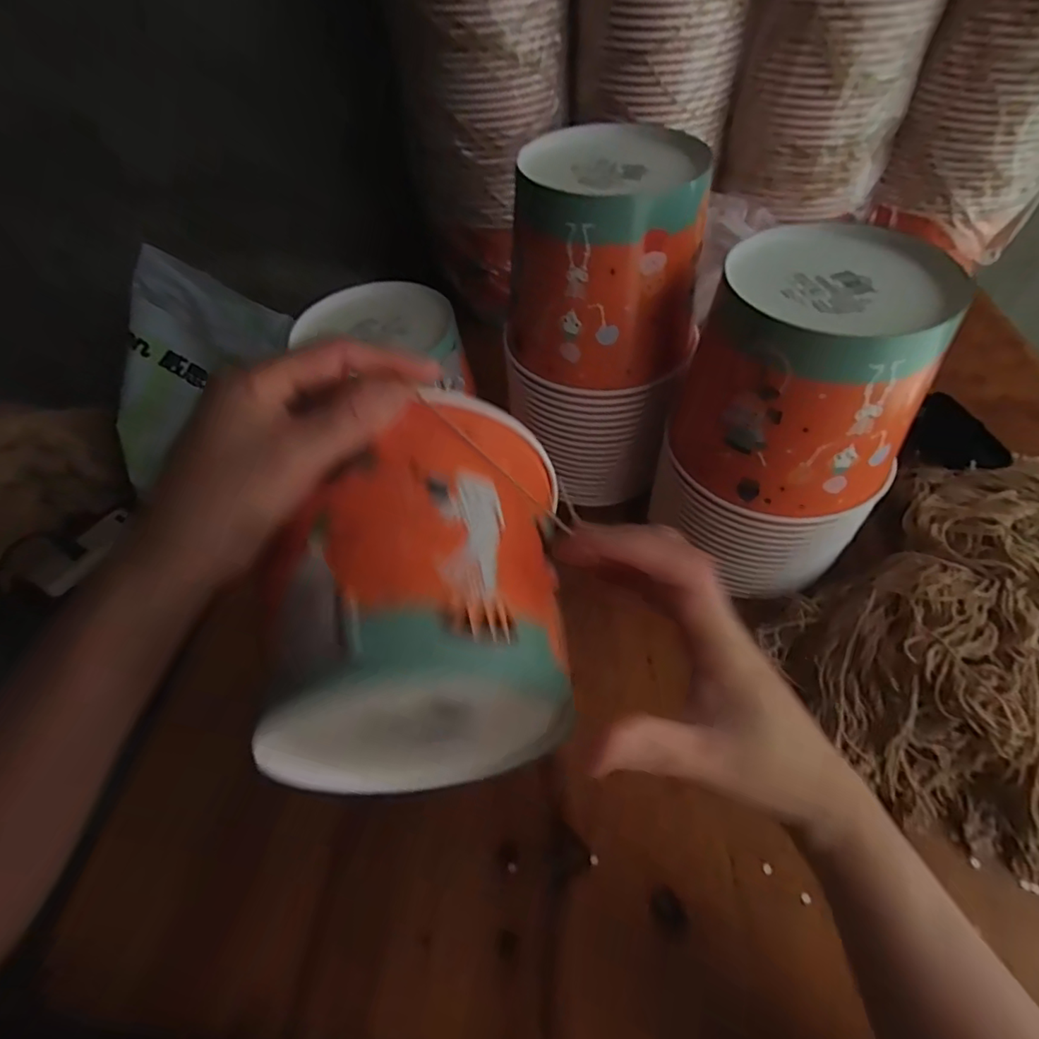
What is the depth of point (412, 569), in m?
0.198
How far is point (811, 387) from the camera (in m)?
0.319
